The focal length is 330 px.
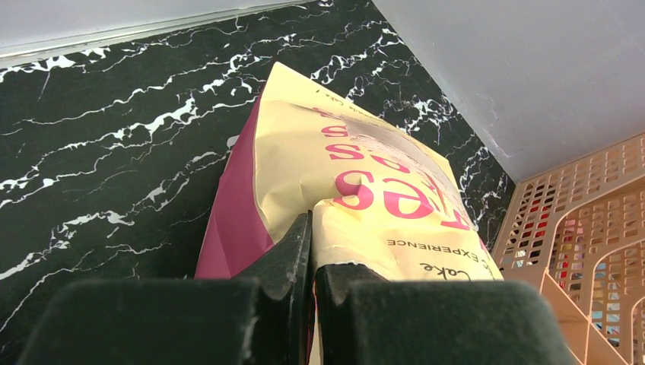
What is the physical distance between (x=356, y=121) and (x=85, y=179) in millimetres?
230

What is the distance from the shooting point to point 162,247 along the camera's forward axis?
0.282 m

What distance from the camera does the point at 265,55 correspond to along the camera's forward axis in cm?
42.9

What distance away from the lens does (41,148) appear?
267 mm

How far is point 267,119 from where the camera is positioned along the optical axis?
0.213 meters

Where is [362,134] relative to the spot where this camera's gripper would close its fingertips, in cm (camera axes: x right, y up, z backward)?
(3.1, 5.1, -5.6)

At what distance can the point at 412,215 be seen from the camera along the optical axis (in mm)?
140

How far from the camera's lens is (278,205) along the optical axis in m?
0.160

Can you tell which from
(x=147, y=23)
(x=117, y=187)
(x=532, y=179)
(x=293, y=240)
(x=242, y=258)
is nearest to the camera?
(x=293, y=240)

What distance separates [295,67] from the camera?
17.58 inches

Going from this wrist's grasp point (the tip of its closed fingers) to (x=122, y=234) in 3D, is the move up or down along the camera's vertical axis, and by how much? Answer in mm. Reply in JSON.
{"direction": "down", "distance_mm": 22}

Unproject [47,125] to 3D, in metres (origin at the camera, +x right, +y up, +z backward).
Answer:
(-0.229, 0.051, -0.277)

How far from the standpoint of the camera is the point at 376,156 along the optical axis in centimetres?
17.2

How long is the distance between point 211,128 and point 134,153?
8.0 cm

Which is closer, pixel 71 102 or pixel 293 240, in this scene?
pixel 293 240

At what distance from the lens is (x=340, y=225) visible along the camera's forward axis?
131 mm

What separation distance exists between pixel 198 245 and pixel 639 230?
56.2cm

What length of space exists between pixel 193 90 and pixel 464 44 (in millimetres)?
473

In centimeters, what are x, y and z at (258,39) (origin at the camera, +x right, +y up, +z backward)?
(-7.7, 19.5, -43.5)

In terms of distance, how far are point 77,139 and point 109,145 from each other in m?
0.024

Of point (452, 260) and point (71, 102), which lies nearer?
point (452, 260)

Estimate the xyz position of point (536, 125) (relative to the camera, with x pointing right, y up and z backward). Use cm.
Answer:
(38.2, 10.5, -56.5)

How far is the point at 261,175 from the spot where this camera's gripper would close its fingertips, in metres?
0.042

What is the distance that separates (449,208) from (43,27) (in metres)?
0.401

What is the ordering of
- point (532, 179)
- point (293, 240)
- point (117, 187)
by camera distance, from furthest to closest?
point (532, 179) > point (117, 187) > point (293, 240)

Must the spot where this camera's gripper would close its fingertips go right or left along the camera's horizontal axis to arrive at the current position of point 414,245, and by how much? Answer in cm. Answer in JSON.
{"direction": "right", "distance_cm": 4.1}

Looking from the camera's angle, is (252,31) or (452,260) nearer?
(452,260)
